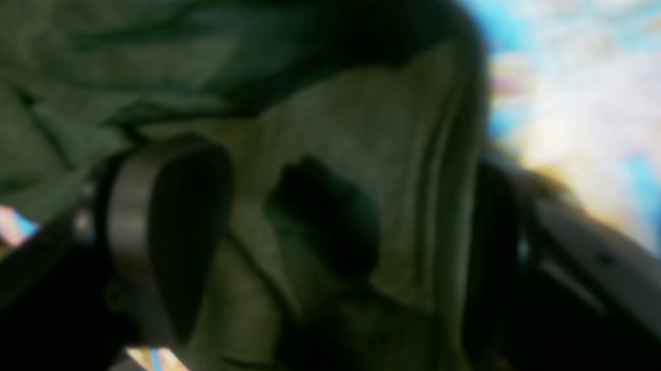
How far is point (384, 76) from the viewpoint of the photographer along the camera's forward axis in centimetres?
11.1

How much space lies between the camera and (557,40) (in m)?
0.107

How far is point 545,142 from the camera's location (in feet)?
0.359

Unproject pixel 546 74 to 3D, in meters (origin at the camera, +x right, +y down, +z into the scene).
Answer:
(0.047, -0.024, 0.109)

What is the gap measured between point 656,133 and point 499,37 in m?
0.038

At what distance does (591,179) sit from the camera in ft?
0.356

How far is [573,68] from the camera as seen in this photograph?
0.106m

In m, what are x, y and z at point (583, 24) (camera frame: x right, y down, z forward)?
(0.052, -0.033, 0.104)

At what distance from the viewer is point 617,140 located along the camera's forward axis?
10.5 centimetres

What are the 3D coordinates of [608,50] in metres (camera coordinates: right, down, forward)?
(0.057, -0.027, 0.102)

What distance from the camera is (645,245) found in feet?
0.345

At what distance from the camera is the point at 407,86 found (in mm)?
108

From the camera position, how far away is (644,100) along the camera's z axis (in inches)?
3.96

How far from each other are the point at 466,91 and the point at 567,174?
30 mm
